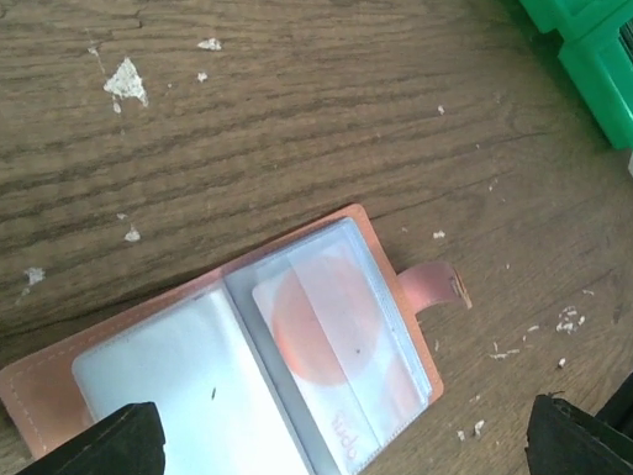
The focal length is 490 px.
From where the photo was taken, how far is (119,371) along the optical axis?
158 millimetres

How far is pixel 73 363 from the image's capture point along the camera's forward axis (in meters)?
0.154

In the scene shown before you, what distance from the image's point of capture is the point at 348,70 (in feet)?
0.822

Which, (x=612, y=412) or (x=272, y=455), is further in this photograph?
(x=612, y=412)

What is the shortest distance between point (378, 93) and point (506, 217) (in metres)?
0.116

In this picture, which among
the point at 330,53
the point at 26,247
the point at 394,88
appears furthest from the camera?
the point at 394,88

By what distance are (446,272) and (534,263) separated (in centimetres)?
12.4

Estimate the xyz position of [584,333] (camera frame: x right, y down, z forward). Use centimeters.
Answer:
(18.8, 6.7, 32.6)

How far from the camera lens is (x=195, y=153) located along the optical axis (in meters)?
0.196

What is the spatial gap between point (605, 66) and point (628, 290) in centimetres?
17.5

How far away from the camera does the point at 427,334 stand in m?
0.244

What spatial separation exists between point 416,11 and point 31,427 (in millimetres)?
282

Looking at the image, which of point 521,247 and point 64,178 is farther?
point 521,247

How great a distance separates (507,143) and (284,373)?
22.4 centimetres

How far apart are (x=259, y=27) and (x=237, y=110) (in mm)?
45

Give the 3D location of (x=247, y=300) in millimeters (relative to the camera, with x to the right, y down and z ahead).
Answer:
(-26, 24, 185)

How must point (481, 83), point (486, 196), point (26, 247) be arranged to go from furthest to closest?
point (481, 83), point (486, 196), point (26, 247)

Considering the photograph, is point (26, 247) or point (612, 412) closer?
point (26, 247)

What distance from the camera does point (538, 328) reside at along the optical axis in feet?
0.973

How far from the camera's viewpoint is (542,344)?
29.6 cm

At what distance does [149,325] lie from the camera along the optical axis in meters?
0.166

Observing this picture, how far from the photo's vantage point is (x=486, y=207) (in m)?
0.291

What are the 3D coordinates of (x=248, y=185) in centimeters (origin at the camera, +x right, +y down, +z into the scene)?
(-2.8, -2.2, 20.6)
